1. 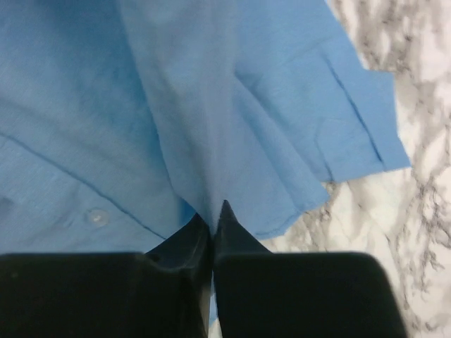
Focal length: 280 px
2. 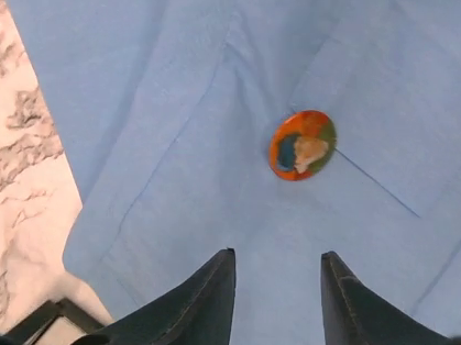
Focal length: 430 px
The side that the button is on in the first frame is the left.
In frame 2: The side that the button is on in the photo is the right.
